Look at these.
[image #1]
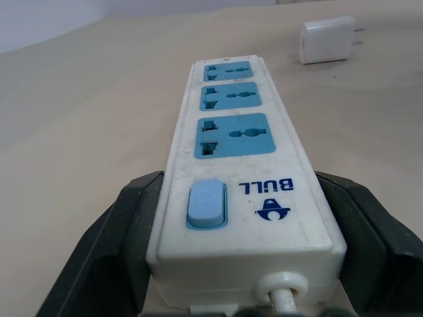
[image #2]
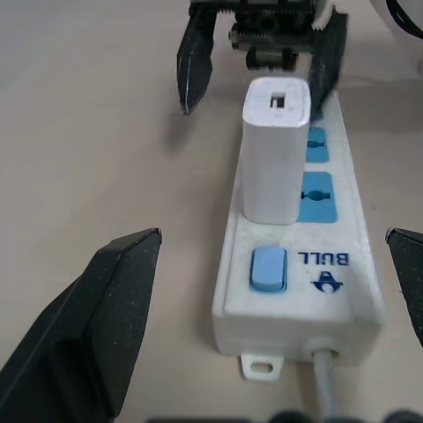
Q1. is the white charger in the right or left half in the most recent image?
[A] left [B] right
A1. B

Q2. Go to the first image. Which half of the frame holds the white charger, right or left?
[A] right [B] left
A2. A

